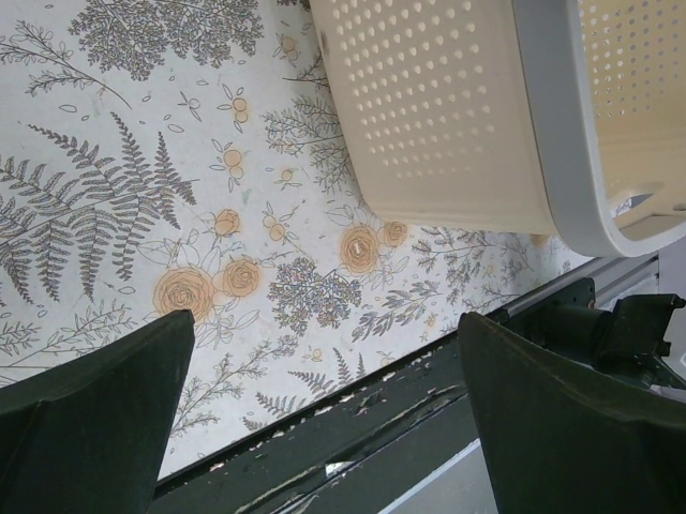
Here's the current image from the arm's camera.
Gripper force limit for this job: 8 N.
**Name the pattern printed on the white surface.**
Flowers, ferns and leafy sprigs

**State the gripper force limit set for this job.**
8 N

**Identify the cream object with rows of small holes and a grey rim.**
It is a plastic basket.

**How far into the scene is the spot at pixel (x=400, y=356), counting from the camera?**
41.7 centimetres

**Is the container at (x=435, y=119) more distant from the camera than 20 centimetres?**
yep

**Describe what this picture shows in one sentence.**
Two dark gripper fingers point toward a surface with a floral print, where a cream plastic basket with a grey rim lies near a dark, worn edge.

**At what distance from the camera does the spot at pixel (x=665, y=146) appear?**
37.6 centimetres

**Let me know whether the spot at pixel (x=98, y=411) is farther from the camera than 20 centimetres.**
nope

